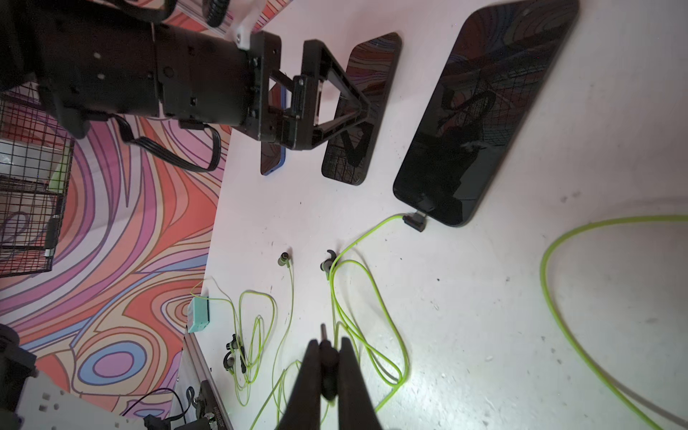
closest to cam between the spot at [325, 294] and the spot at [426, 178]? the spot at [426, 178]
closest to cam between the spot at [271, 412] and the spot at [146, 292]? the spot at [271, 412]
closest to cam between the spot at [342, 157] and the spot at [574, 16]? the spot at [574, 16]
